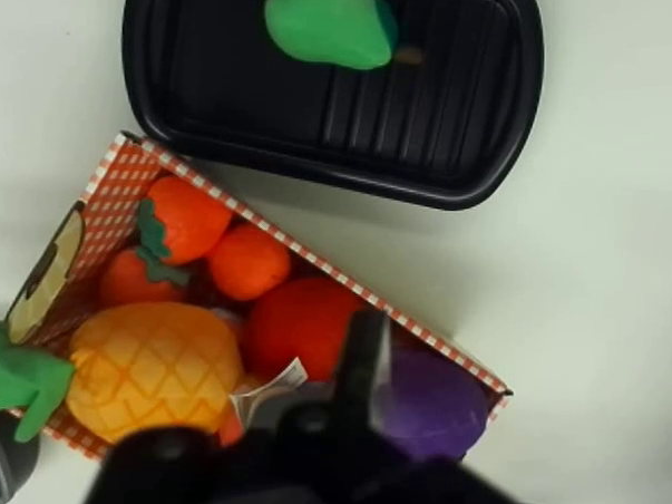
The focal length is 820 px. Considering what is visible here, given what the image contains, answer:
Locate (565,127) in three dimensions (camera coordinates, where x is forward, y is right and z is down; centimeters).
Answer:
(53.2, 15.4, -8.4)

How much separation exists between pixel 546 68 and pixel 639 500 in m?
0.33

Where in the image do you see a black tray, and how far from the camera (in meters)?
[467, 147], 0.528 meters

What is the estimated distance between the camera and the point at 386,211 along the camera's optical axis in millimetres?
557

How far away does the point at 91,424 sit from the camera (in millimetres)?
482

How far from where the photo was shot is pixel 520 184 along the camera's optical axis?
545 mm

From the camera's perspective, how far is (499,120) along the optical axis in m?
0.52

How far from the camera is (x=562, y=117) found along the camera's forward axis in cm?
53.1

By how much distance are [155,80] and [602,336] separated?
34.8cm

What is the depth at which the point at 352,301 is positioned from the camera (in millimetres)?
515

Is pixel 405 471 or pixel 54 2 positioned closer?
pixel 405 471

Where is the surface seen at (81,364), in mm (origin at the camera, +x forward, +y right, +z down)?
(471, -136, 61)

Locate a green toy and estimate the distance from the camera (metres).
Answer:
(328,13), 0.475 metres

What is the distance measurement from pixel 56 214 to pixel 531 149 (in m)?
0.32

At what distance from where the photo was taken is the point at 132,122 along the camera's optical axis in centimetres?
55.7

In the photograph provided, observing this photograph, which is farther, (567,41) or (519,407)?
(519,407)

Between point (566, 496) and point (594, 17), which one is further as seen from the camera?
point (566, 496)

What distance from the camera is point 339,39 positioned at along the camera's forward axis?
1.582ft

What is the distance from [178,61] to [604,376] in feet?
1.20
